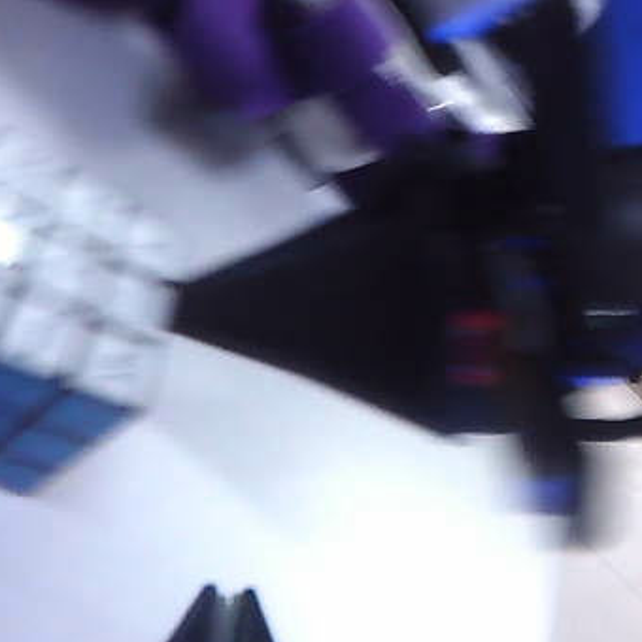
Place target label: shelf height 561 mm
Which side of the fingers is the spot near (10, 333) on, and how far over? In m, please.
left 0.05m

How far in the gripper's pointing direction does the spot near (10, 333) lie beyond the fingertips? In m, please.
around 0.09m

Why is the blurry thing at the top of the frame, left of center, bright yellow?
It isn't yellow, it's purple.

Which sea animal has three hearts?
An octopus has three hearts.

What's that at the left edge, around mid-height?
A blurry white and blue grid-patterned object

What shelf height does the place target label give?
561 mm

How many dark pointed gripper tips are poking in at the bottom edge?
There are two dark gripper tips.

